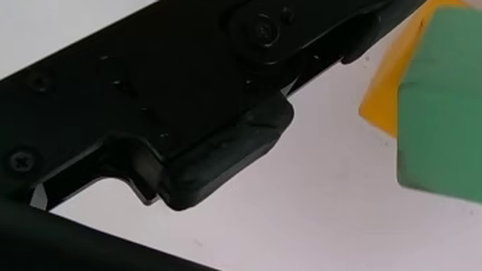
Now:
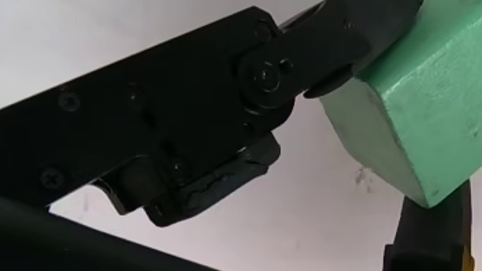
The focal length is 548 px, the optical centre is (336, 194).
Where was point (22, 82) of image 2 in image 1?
out of view
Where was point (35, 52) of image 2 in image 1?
out of view
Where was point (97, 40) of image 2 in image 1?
out of view
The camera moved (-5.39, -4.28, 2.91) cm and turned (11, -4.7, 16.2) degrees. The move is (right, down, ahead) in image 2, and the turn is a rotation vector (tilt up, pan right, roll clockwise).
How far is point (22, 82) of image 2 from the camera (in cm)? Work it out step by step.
In image 1: out of view, so can't triangulate
Estimated depth ≈ 25.3 cm
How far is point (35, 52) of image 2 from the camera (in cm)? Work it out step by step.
In image 1: out of view, so can't triangulate
Estimated depth ≈ 24.0 cm
